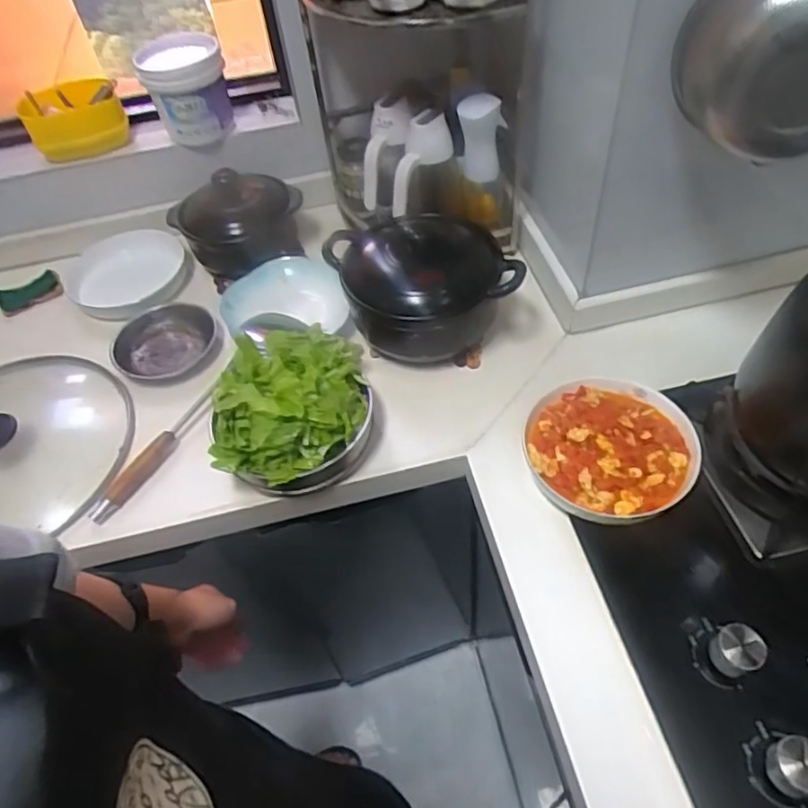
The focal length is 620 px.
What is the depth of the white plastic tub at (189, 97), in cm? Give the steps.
Opposite edges: (185, 32), (185, 147)
Actual size ≈ 17.3 cm
Size in pixels = 147 - 32 = 115 px
Distance = focal length · actual size / size in pixels = 620 · 17.3 / 115 = 93.3 cm
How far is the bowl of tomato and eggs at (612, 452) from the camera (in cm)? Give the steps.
Opposite edges: (523, 452), (702, 452)
Actual size ≈ 20.3 cm
Size in pixels = 702 - 523 = 179 px
Distance = focal length · actual size / size in pixels = 620 · 20.3 / 179 = 70.3 cm
